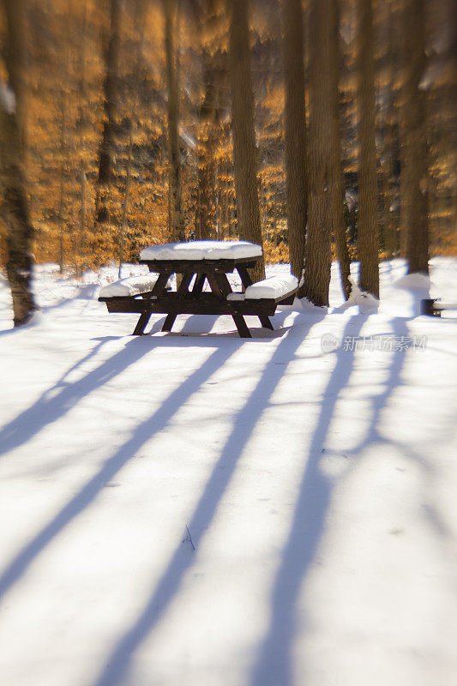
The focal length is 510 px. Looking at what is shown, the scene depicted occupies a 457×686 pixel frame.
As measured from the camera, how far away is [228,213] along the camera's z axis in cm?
1853

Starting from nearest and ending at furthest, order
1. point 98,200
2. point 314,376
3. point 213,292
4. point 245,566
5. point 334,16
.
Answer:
point 245,566 → point 314,376 → point 213,292 → point 334,16 → point 98,200

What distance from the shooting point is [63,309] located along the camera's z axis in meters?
8.25

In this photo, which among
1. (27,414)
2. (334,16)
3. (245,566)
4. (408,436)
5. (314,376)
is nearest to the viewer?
(245,566)

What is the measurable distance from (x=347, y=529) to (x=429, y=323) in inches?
173

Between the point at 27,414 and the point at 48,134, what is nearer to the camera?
the point at 27,414

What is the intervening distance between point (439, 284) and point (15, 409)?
1205cm

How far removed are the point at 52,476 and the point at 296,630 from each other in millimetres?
1333

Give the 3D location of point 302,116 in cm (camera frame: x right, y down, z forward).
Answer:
(128, -394, 894)

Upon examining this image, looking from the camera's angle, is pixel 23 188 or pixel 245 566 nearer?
pixel 245 566

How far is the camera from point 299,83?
28.7 feet

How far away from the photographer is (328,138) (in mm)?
7887

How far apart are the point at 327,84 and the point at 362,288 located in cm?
378

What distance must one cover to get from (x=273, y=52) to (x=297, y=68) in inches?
250

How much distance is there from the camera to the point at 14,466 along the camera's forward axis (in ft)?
7.82

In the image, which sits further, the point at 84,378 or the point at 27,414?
the point at 84,378

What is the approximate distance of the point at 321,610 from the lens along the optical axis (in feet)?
4.74

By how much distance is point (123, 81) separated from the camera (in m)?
15.6

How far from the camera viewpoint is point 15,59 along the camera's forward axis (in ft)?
21.8

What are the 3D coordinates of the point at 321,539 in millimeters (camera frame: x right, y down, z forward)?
(323, 680, 1776)

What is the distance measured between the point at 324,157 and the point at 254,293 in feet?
12.5

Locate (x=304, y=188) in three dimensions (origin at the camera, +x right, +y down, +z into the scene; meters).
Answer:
(1.29, -2.62, 8.72)

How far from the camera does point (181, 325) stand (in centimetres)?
650
